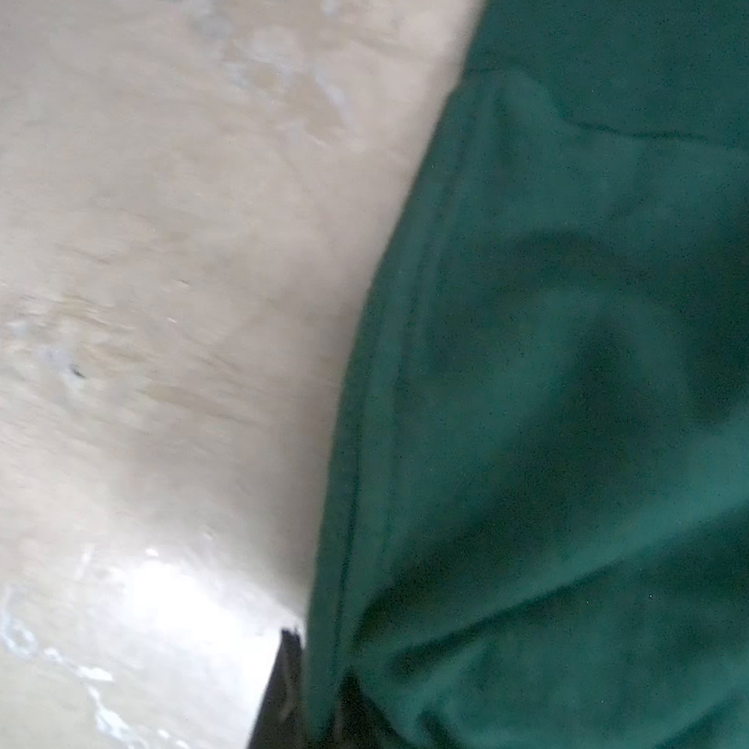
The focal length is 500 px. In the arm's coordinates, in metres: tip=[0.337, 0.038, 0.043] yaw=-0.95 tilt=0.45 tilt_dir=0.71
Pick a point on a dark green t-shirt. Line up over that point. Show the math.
Dark green t-shirt: at (711, 399)
Going straight down, the gripper lands at: (309, 659)
Gap right in the image: about 0.084 m
Gap up in the image: about 0.045 m
Image right, in the arm's axes = (cos(yaw), sin(yaw)) = (cos(-0.95), sin(-0.95)) = (0.582, -0.813)
Image up, in the arm's axes = (-sin(yaw), cos(yaw)) = (0.813, 0.582)
Move = gap right * image right + gap up * image up = 0.084 * (0.582, -0.813) + 0.045 * (0.813, 0.582) = (0.085, -0.042) m
New position = tip + move = (0.337, 0.038) + (0.085, -0.042) = (0.422, -0.004) m
Length of the move = sqrt(0.085^2 + (-0.042)^2) = 0.095 m
Lined up to begin with (within 0.02 m)? 0.095 >= 0.02, so no
